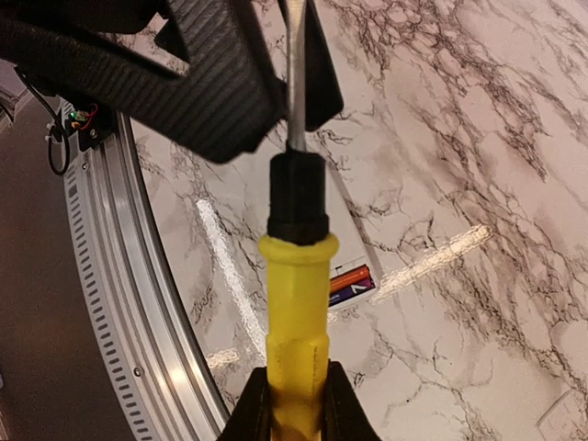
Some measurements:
Estimate depth: the point at (340, 300). Report lengths in cm.
Its depth is about 25.6 cm.
From where this photo was taken, how far away is the point at (71, 326)? Report lengths in cm.
Maybe 32.5 cm.
Seen from the camera, which is farther off, the point at (110, 264) or the point at (417, 130)?
The point at (110, 264) lies farther out.
Now find how far the point at (417, 130) is from the point at (494, 57). Report lengths in cm.
It comes to 15.3 cm.
